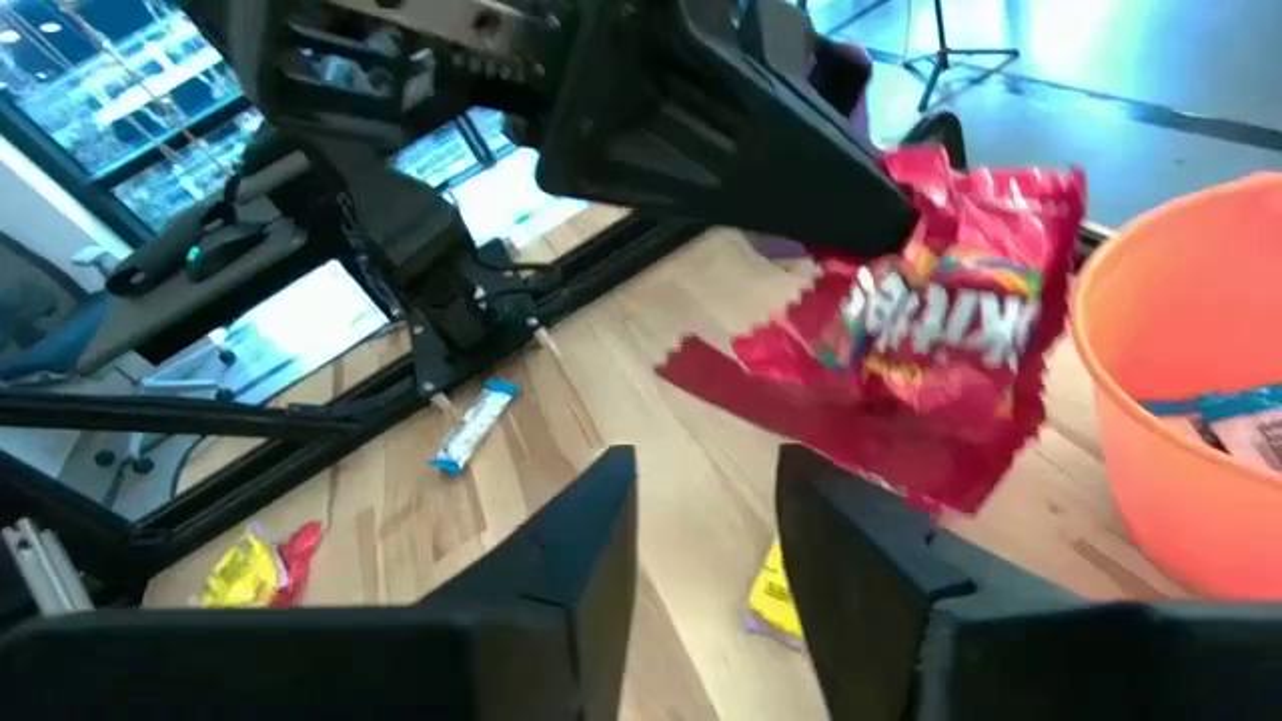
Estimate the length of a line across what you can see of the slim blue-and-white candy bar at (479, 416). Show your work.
True size ~ 9.0 cm
Edges: (441, 470), (505, 380)
Apparent size = sqrt((505 - 441)**2 + (470 - 380)**2) = 110 px
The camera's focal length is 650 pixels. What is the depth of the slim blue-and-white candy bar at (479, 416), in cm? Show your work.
Depth = focal length * true size / apparent size = 650 * 9.0 / 110 = 53.2 cm
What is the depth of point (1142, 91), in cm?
186.9
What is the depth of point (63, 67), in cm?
266.5
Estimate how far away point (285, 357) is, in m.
2.881
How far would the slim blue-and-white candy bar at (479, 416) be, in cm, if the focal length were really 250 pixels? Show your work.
Depth = focal length * true size / apparent size = 250 * 9.0 / 110 = 20.5 cm
